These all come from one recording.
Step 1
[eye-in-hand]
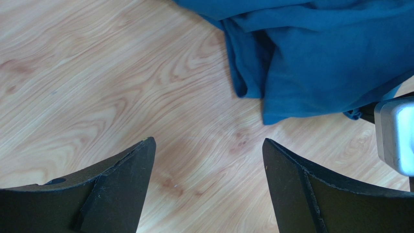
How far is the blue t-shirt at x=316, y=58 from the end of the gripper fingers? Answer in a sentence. The Euclidean distance from the gripper fingertips to the blue t-shirt at x=316, y=58 is 0.116 metres.
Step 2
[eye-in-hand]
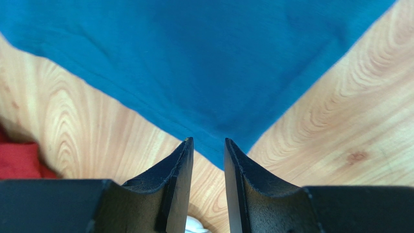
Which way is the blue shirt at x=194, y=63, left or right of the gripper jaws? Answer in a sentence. The side of the gripper that the blue shirt at x=194, y=63 is on is the left.
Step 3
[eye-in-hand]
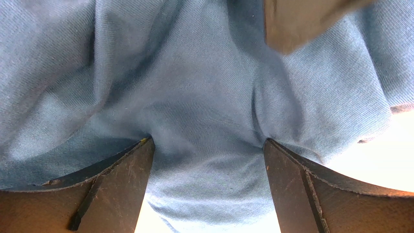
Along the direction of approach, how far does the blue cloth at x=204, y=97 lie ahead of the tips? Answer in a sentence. Along the gripper's pointing direction, the blue cloth at x=204, y=97 lies ahead of the fingertips by 0.012 metres.
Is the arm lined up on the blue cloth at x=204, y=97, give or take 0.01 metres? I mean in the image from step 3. nope
